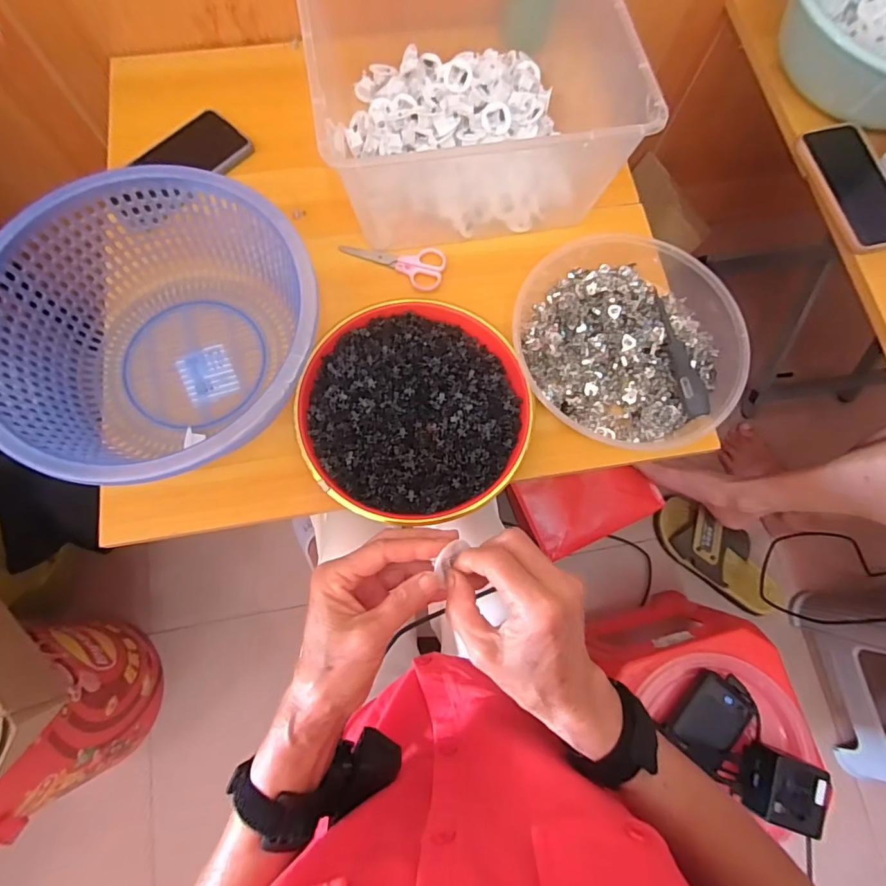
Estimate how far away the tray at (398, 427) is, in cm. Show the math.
Edges: (294, 413), (532, 413)
Actual size across the view ≈ 23.0 cm
Size in the image = 532 - 294 = 238 px
Focal length ≈ 490 px
Distance from the camera = focal length · actual size / size in the image = 490 · 23.0 / 238 = 47.4 cm
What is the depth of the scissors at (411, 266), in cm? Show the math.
Edges: (341, 251), (443, 253)
Actual size across the view ≈ 11.1 cm
Size in the image = √((443 - 341)² + (253 - 251)²) = 102 px
Distance from the camera = focal length · actual size / size in the image = 490 · 11.1 / 102 = 53.3 cm
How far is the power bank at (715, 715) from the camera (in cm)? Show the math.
Edges: (733, 676), (685, 743)
Actual size across the view ≈ 10.4 cm
Size in the image = √((733 - 685)² + (743 - 676)²) = 82 px
Distance from the camera = focal length · actual size / size in the image = 490 · 10.4 / 82 = 62.1 cm
